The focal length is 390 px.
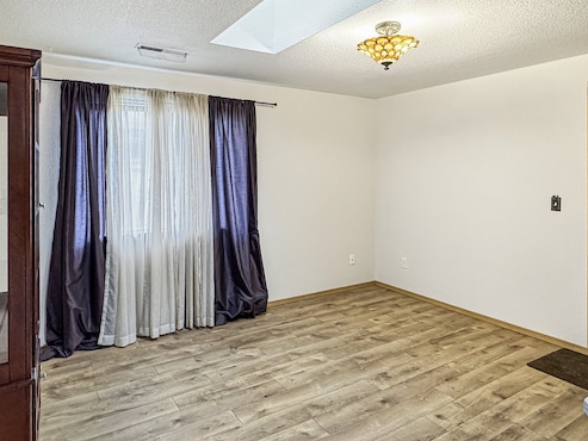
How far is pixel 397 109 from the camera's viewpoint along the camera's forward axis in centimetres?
486

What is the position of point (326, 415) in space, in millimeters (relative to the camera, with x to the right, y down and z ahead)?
(188, 1155, 2287)

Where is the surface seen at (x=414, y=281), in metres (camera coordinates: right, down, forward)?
(1.41, 0.73, 4.73)

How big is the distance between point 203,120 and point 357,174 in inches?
85.0

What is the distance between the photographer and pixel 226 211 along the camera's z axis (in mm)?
3769

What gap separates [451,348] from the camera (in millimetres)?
3308

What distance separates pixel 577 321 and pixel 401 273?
1.84 m

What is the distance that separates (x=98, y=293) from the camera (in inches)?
123

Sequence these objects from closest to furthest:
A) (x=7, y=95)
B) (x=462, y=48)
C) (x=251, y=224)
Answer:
(x=7, y=95)
(x=462, y=48)
(x=251, y=224)

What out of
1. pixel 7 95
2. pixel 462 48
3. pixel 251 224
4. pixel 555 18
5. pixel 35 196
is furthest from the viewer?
pixel 251 224

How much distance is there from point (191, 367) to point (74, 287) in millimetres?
1165

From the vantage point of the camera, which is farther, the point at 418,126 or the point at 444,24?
the point at 418,126

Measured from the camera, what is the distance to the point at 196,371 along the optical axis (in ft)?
9.10

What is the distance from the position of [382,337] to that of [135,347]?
2133mm

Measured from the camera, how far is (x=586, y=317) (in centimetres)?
330

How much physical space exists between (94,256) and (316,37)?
237 centimetres

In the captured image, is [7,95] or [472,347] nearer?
[7,95]

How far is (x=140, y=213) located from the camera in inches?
131

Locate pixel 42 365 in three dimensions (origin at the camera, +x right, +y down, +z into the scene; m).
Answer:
(-1.89, 1.09, 2.77)

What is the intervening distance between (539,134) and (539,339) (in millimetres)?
1769

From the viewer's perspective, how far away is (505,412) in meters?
2.39

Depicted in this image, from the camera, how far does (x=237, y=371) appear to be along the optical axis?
9.16ft

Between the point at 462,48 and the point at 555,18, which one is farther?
the point at 462,48
